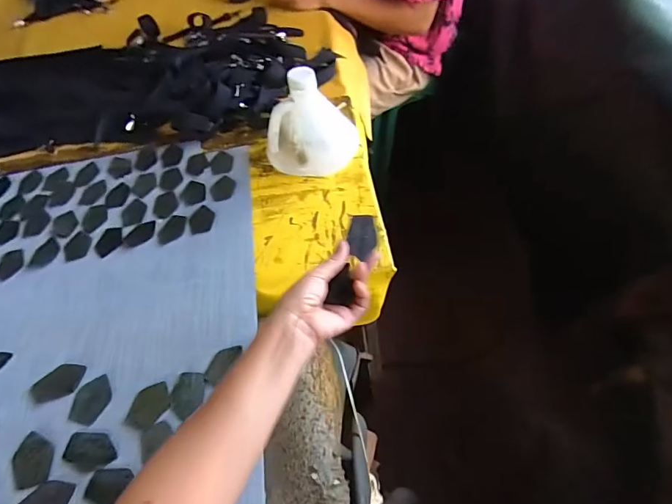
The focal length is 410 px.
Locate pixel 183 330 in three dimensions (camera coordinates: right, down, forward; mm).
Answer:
(-195, 101, 528)

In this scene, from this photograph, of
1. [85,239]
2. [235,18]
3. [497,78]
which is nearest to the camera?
[85,239]

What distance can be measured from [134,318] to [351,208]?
1.113ft

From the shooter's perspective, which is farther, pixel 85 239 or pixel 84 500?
pixel 85 239

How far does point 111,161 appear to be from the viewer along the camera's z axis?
75.8 cm

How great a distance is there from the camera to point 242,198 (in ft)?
2.209

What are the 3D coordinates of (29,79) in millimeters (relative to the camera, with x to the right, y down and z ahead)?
(-651, -366, 900)

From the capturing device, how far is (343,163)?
0.689m

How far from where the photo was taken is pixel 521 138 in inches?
48.97

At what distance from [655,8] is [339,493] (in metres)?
1.156

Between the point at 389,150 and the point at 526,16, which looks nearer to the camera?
the point at 526,16

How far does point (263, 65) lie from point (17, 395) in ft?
2.217

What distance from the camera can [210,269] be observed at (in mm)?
592

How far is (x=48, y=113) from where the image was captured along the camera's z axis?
0.867 m

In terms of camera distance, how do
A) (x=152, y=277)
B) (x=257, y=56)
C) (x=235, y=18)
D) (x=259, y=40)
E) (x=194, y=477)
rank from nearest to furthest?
(x=194, y=477), (x=152, y=277), (x=257, y=56), (x=259, y=40), (x=235, y=18)

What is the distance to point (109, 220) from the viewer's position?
673mm

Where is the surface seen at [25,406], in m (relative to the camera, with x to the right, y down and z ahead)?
(-0.353, 0.176, 0.472)

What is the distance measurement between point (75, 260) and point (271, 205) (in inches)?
12.03

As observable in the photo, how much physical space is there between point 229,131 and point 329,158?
0.227 metres

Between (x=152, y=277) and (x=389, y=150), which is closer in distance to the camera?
(x=152, y=277)

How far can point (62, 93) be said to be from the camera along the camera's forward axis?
891 millimetres

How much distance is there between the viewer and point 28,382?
492 mm

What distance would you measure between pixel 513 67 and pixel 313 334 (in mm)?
1173
